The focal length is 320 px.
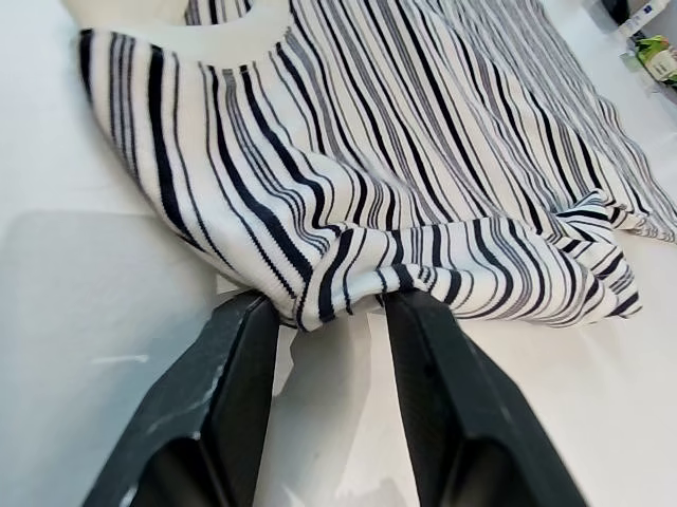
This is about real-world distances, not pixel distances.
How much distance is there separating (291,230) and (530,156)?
198mm

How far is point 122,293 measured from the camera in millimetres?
82

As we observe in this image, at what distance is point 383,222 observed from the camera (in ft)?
0.40

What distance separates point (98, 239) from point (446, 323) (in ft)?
0.29

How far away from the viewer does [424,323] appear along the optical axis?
7.0 centimetres

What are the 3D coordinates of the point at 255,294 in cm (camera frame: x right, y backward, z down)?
(-2.1, -8.3, 0.6)

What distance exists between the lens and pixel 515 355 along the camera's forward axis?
0.14m

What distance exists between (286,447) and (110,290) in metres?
0.06

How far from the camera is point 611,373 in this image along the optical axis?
0.568 feet

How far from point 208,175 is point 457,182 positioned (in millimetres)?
125

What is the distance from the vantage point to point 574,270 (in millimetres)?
145

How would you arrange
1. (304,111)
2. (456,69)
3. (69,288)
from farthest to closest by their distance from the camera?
(456,69) > (304,111) > (69,288)

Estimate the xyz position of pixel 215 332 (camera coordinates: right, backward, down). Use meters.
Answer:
(-0.026, -0.068, 0.013)

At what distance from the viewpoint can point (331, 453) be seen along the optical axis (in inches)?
3.75

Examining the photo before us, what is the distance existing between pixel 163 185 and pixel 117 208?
0.01m

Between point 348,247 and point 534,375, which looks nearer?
point 348,247

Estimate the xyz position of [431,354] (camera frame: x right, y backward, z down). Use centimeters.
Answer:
(1.9, -6.4, 1.6)

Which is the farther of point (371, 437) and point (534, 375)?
point (534, 375)

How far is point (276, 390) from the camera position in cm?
9.7

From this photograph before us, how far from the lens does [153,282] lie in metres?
0.09

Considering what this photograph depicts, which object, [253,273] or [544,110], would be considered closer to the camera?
[253,273]

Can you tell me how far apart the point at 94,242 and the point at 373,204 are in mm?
87

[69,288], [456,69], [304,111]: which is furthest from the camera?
[456,69]
